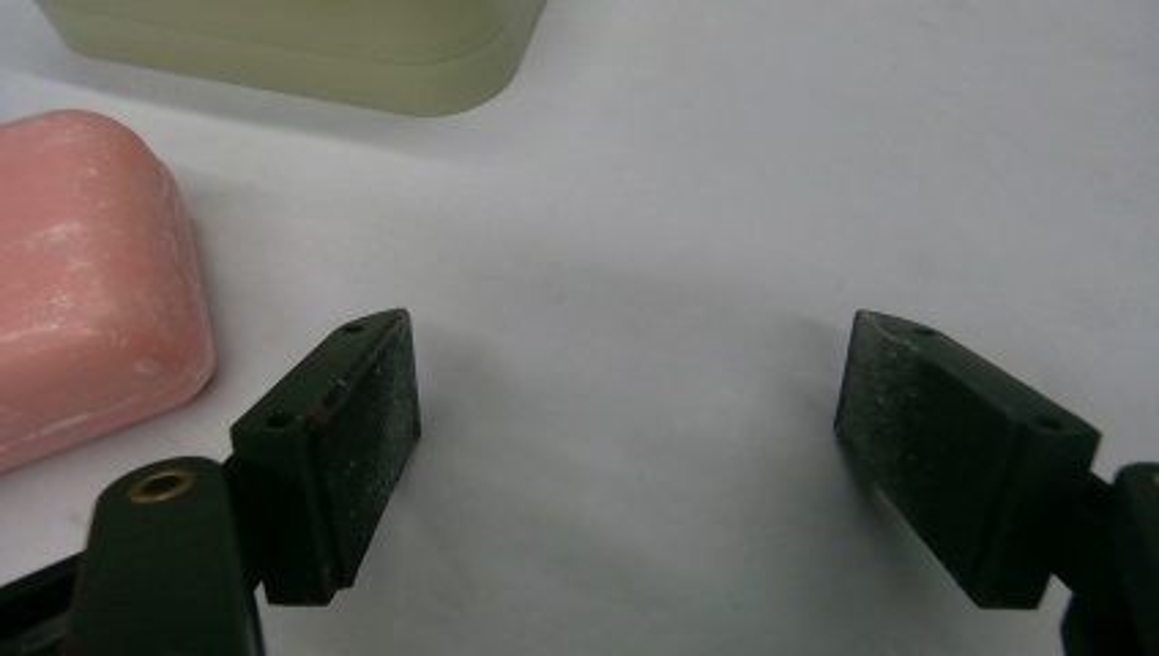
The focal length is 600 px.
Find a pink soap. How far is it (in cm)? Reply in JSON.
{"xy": [83, 274], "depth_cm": 8.4}
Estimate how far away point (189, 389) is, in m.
0.096
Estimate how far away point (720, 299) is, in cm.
11.5
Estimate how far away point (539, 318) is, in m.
0.113
